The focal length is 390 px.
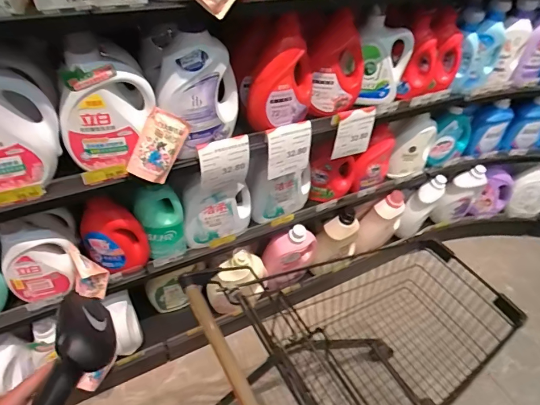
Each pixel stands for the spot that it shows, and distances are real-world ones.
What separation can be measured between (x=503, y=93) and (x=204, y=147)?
3.769 ft

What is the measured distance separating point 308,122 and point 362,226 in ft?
2.139

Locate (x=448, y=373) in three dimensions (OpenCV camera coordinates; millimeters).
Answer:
(488, 467, 1062)

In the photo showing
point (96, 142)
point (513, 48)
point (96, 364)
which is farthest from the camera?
point (513, 48)

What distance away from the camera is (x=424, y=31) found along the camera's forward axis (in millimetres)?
1095

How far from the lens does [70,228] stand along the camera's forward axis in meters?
1.045

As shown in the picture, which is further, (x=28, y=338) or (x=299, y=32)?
(x=28, y=338)

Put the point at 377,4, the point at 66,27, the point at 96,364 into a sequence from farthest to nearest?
1. the point at 377,4
2. the point at 66,27
3. the point at 96,364

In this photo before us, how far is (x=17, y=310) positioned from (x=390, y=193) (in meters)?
1.264

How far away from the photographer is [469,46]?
1201mm

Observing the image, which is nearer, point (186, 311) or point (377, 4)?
point (377, 4)

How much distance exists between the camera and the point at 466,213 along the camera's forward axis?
1.812 meters

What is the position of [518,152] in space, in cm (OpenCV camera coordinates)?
(105.2, -21.4, 164.7)

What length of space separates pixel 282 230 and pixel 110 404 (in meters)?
0.810

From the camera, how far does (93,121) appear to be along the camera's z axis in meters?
0.804

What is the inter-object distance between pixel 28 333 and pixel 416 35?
53.81 inches

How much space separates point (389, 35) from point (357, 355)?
110.2cm

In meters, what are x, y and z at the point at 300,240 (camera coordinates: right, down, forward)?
(0.105, 0.129, 1.329)

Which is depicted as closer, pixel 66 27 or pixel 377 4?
pixel 66 27

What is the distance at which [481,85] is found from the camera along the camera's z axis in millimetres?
1336

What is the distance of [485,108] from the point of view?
1.520 meters

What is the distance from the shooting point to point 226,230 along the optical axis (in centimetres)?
120.1

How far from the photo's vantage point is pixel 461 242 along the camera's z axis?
74.04 inches
